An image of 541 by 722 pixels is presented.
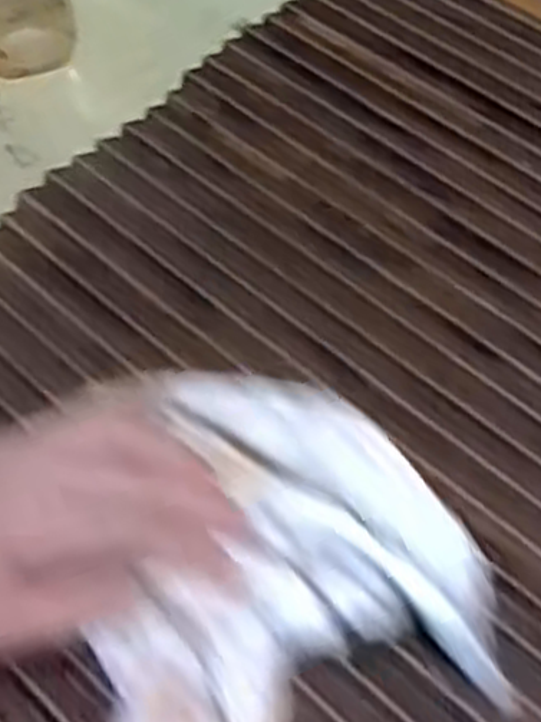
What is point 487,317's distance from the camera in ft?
1.781

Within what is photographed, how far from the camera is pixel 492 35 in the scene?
2.172ft

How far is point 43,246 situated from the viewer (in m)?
0.605

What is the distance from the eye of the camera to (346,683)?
442mm

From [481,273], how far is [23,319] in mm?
241

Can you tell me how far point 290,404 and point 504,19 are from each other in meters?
0.341

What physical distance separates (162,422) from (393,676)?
0.476ft

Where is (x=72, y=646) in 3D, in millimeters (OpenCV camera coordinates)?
(-75, 108, 455)

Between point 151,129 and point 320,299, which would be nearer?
point 320,299

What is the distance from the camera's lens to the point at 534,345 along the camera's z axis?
53.1cm

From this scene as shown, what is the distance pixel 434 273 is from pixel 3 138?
0.319 meters

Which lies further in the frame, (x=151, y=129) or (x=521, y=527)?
(x=151, y=129)

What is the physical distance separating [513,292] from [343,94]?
174 mm

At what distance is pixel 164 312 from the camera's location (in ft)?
1.880

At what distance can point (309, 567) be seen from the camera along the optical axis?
457 mm

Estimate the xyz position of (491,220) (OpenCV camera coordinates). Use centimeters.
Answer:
(12.0, -7.6, 57.7)

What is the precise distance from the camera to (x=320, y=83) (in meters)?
0.647

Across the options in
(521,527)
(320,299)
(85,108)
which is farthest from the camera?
(85,108)

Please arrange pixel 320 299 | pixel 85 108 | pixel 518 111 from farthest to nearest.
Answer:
pixel 85 108 → pixel 518 111 → pixel 320 299

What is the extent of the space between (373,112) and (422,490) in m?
0.259

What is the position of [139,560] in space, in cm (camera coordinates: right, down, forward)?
(-5.1, 7.7, 45.8)

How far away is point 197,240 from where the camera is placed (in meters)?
0.592
